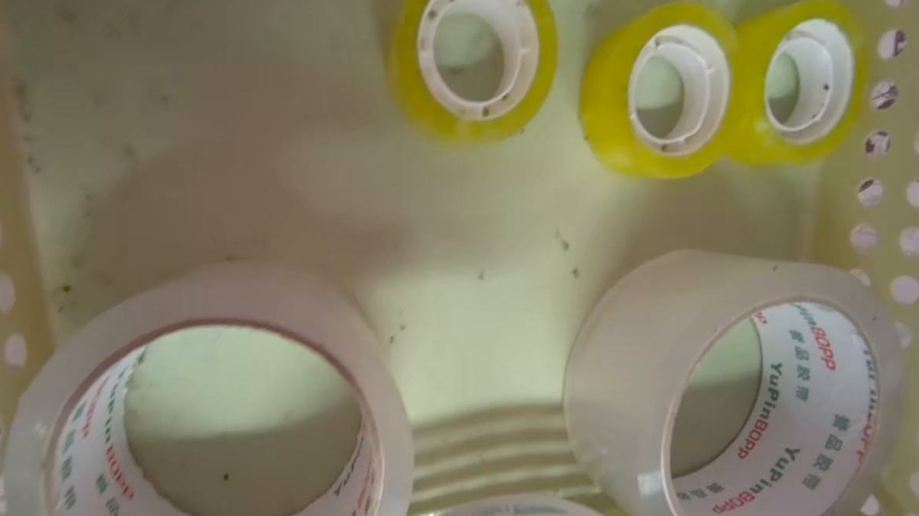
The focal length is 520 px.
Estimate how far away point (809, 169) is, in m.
0.19
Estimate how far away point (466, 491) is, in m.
0.20
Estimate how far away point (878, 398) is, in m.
0.17
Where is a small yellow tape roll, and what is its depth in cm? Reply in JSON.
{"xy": [806, 37], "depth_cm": 17.0}
